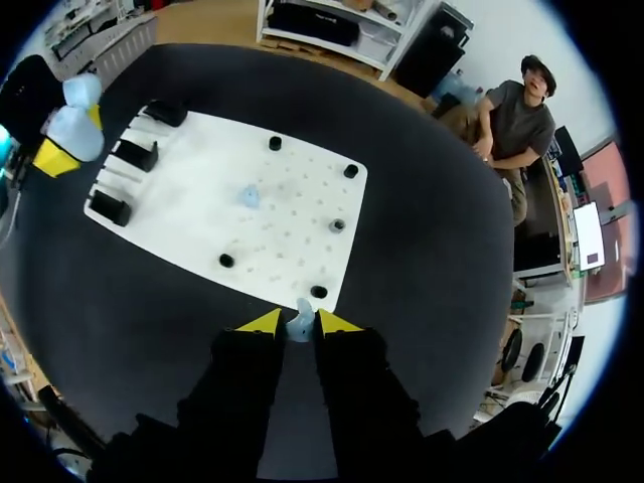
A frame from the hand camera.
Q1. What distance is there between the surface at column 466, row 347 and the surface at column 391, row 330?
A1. 145 millimeters

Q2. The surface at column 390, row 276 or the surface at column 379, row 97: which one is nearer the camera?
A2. the surface at column 390, row 276

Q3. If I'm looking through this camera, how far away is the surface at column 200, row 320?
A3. 161 millimeters

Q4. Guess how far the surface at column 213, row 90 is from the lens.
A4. 212 millimeters

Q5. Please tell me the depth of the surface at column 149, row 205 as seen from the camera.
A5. 165 millimeters

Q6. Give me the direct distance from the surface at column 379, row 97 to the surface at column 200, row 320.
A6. 369 millimeters

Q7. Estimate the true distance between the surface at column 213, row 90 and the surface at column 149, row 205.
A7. 171 millimeters

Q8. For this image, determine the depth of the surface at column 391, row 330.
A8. 192 millimeters

